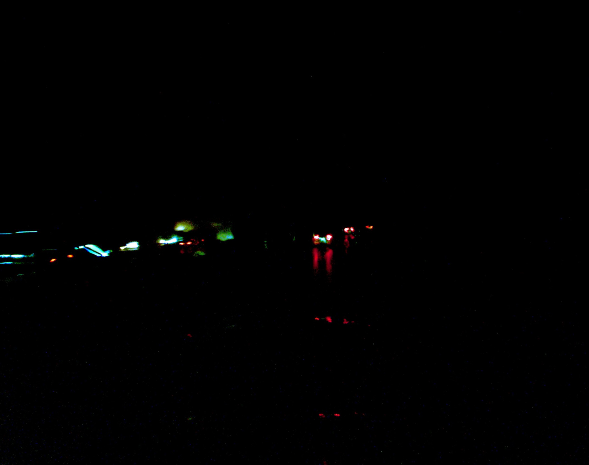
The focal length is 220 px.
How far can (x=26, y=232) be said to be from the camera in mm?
26018

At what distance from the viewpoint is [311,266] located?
971cm

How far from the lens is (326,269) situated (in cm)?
880

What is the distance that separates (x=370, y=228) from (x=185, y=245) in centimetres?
4494

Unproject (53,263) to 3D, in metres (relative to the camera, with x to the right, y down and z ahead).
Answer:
(-15.69, 2.02, 14.10)

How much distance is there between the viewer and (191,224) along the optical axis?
402 inches

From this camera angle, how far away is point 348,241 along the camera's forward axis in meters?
44.0

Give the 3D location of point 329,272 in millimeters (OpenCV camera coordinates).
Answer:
(1141, 1531, 8204)

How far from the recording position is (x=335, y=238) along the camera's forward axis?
767 inches

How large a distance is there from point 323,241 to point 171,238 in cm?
1241

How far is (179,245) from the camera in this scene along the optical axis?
37.6 meters

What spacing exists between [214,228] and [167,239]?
2.06 meters

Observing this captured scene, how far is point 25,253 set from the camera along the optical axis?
1004 inches

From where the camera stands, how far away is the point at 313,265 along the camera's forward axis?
9.73m

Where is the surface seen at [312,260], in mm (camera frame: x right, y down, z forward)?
(726, 1502, 11426)
